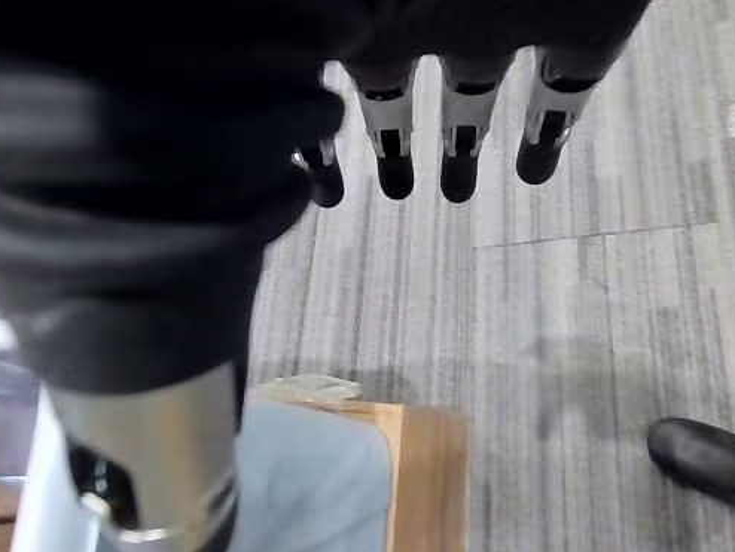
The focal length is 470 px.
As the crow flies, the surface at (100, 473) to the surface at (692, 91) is 74.0 centimeters.
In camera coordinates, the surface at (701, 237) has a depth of 54.8 centimeters.
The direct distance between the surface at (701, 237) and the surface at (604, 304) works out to 13.5 centimeters.
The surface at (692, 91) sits 59.0 centimeters from the camera.
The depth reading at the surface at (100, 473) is 10.0 centimeters.
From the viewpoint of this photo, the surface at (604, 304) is 58.2 centimeters away.
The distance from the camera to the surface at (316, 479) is 37.7 centimeters.
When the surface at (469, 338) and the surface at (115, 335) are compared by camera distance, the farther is the surface at (469, 338).
